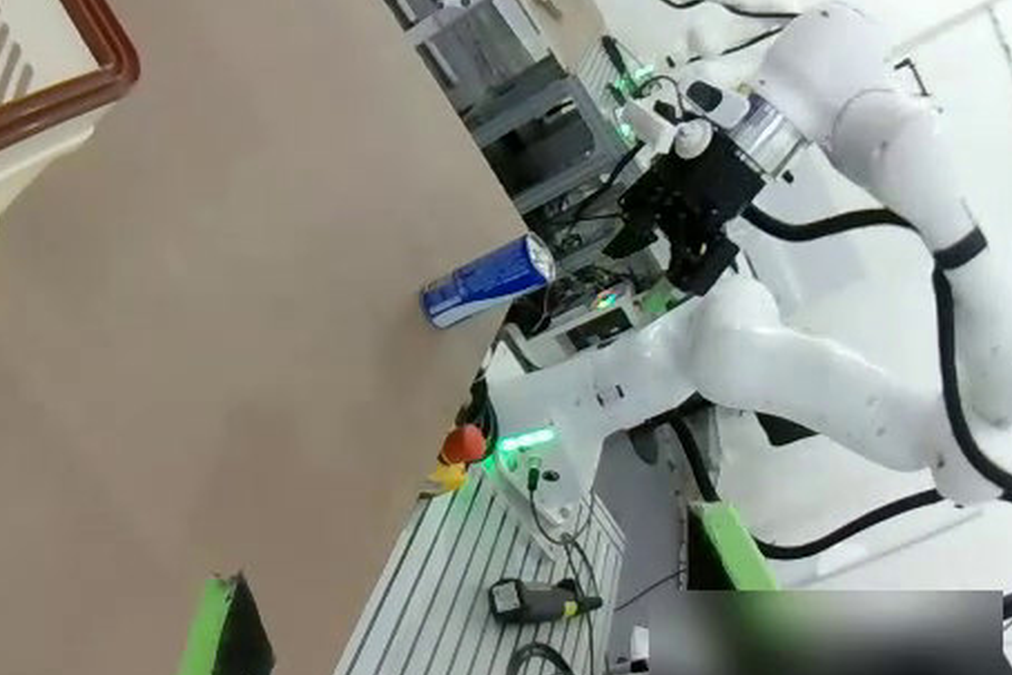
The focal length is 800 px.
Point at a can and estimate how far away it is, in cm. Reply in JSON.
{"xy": [513, 270], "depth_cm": 76.3}
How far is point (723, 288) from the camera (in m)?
0.906
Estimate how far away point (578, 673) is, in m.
0.988
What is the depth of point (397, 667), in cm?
73.8
